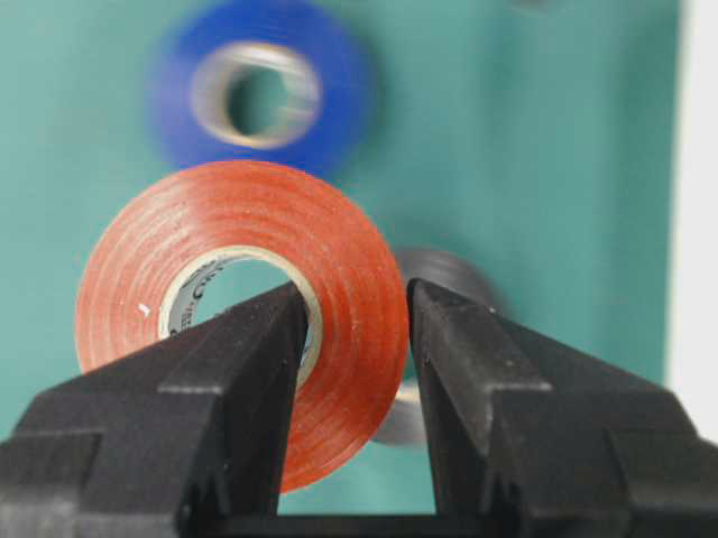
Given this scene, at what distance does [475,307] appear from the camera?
0.426 feet

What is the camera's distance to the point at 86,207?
0.269m

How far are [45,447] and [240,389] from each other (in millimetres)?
29

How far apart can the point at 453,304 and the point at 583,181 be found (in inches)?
6.37

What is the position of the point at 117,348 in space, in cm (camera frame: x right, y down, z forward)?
(-5.0, 1.4, 15.3)

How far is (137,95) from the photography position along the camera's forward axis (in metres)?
0.271

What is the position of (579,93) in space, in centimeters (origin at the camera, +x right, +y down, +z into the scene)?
(8.5, -7.0, 27.5)

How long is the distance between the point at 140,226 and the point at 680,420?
0.363 feet

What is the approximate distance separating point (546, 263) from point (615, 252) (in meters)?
0.026

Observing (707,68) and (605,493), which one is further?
(707,68)

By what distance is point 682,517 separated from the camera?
3.02 inches

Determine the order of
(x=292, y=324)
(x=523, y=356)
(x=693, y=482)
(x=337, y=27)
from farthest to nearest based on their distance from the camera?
(x=337, y=27) → (x=292, y=324) → (x=523, y=356) → (x=693, y=482)

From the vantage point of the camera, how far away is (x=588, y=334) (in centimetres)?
27.2

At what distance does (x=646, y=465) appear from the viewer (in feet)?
0.255

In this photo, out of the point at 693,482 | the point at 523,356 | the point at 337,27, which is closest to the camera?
the point at 693,482

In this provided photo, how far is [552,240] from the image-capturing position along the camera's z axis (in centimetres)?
27.3

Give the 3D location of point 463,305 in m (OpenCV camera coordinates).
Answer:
(0.020, 0.005, 0.132)

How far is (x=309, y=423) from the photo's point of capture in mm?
149

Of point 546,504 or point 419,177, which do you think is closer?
point 546,504

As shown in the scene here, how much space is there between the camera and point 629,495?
78 mm

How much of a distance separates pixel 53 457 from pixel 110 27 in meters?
0.231

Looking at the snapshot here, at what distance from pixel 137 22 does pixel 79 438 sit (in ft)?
0.750

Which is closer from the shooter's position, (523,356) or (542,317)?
(523,356)
